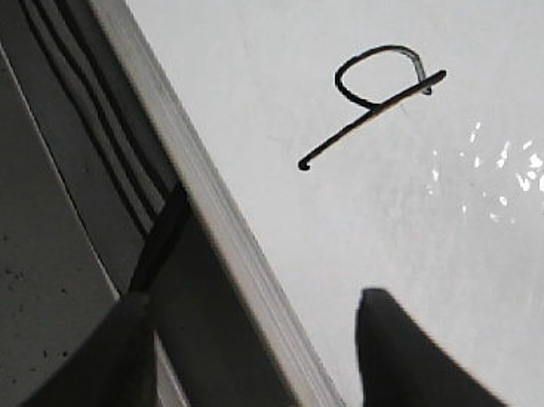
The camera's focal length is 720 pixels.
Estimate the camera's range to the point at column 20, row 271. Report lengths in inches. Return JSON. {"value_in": 44.5}
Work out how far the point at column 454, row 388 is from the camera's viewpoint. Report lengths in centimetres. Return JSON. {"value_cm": 8.4}
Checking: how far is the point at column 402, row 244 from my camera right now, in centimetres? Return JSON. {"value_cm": 32.1}
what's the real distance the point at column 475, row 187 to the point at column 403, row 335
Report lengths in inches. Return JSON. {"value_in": 8.7}
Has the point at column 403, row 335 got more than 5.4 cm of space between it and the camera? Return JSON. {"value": true}
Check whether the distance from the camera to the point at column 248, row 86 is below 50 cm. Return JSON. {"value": true}
